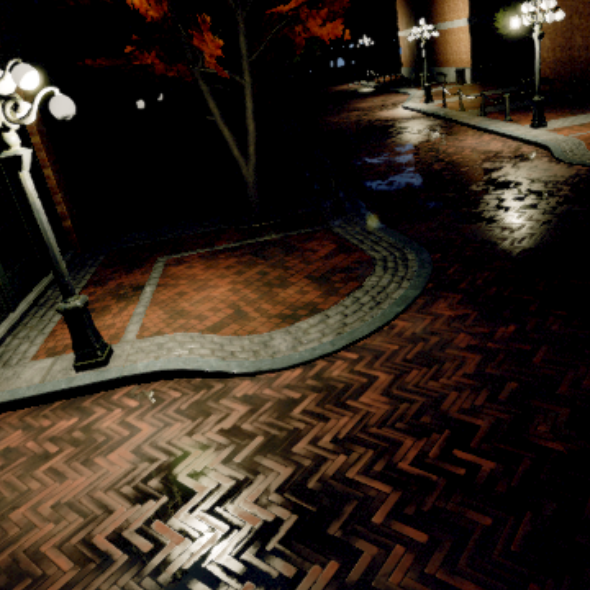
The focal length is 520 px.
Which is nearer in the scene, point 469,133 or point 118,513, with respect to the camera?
point 118,513

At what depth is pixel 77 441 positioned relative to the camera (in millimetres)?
5596

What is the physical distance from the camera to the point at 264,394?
569 centimetres

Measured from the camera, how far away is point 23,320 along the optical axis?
849cm

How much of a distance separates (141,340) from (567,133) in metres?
12.7

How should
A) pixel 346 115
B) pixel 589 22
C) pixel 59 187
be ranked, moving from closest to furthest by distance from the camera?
pixel 59 187
pixel 589 22
pixel 346 115

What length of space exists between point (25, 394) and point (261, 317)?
9.59 feet

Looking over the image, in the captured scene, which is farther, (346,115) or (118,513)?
(346,115)

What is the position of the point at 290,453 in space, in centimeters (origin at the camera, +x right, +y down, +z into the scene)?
(-2, 141, 479)

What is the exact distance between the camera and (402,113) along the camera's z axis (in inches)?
928

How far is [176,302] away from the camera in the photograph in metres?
8.06

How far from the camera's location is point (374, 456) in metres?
4.53

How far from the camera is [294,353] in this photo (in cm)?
622

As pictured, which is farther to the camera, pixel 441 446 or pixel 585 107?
pixel 585 107

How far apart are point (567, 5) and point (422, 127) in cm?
759

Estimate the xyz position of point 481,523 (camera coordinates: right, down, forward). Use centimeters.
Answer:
(134, 163, 373)

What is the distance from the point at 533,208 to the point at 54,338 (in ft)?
26.9

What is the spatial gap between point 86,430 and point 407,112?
21.9m

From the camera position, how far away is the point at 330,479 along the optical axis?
4.41 metres

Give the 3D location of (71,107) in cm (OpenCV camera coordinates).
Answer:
(-227, -194, 550)

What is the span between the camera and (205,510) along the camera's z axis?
440cm

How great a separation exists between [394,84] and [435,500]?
126 feet

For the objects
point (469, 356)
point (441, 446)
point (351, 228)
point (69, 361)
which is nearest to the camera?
point (441, 446)
